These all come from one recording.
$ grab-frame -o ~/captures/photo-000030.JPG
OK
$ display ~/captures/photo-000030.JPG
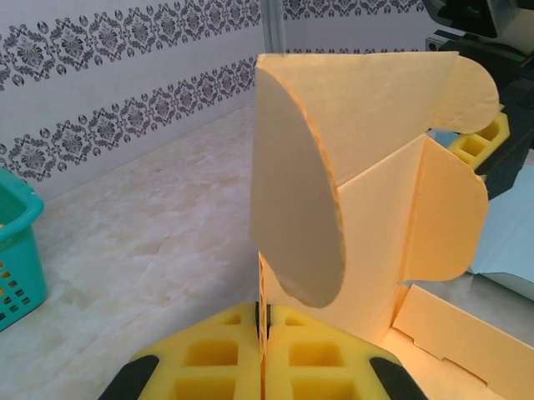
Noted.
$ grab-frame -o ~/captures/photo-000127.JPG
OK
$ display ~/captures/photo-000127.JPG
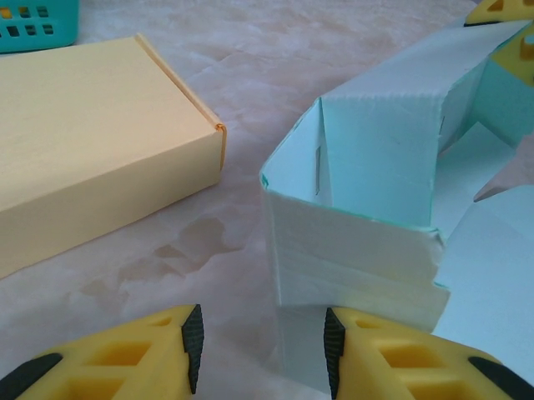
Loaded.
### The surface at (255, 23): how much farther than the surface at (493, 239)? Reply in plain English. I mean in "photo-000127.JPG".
Something like 128 mm.

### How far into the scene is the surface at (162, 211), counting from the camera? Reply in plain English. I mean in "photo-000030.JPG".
It's about 447 mm away.

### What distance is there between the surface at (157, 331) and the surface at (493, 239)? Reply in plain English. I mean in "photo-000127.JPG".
roughly 226 mm

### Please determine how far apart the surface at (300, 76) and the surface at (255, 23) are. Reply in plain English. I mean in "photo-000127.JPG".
Looks like 98 mm.

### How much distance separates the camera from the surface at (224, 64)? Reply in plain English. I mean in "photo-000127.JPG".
Maybe 284 mm.

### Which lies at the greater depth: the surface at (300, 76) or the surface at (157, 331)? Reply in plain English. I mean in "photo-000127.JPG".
The surface at (300, 76) sits farther back.

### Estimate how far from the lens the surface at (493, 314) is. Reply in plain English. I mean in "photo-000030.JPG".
258 mm, roughly.

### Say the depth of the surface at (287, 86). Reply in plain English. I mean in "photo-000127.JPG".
The depth is 280 mm.

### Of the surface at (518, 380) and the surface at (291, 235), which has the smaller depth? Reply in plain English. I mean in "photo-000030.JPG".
That's the surface at (291, 235).

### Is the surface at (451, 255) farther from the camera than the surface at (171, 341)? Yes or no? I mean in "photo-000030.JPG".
yes

